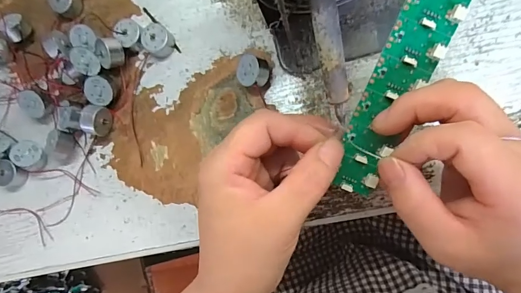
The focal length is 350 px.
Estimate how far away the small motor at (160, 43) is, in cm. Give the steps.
Opposite edges: (158, 23), (158, 58)
True size: about 2.9 cm
Size in the image = 58 - 23 = 35 px
Distance from the camera = focal length * true size / size in the image = 350 * 2.9 / 35 = 29.0 cm
